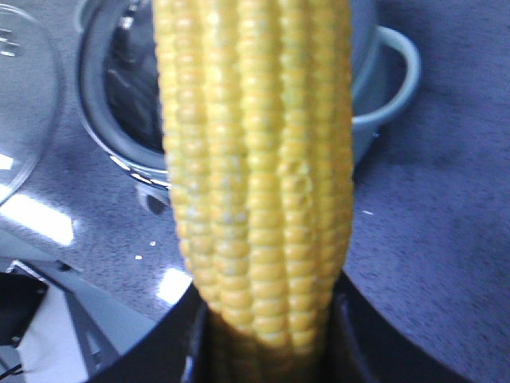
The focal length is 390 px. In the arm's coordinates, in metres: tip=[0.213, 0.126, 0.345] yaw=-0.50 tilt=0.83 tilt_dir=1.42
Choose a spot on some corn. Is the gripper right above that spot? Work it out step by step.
Corn: pixel (256, 71)
Going straight down, the gripper lands at: (260, 289)
Error right in the image ≈ 0.023 m
Error up in the image ≈ 0.029 m
Image right, in the arm's axes = (cos(yaw), sin(yaw)) = (cos(-0.50), sin(-0.50)) = (0.878, -0.479)
Image up, in the arm's axes = (-sin(yaw), cos(yaw)) = (0.479, 0.878)
Move = error right × image right + error up × image up = 0.023 × (0.878, -0.479) + 0.029 × (0.479, 0.878) = (0.034, 0.014) m
Target = tip + move = (0.213, 0.126) + (0.034, 0.014) = (0.247, 0.140) m
Length of the move = √(0.034² + 0.014²) = 0.037 m
Lined up (within 0.02 m)? 0.037 ≥ 0.02, so no
